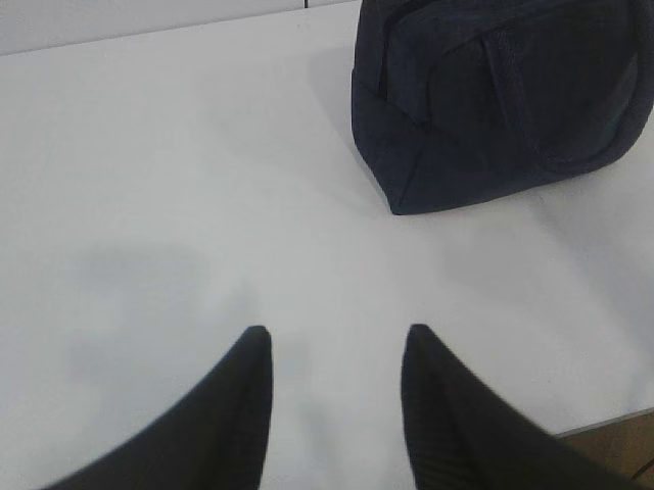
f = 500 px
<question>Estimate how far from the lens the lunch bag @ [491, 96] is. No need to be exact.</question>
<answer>Approximately 13 inches</answer>
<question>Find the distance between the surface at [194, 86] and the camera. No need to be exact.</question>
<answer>Approximately 22 inches</answer>
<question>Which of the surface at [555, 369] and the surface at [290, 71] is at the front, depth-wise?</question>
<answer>The surface at [555, 369]</answer>
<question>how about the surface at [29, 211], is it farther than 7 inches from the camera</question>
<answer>Yes</answer>
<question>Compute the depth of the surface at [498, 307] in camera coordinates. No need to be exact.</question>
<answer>Approximately 15 inches</answer>
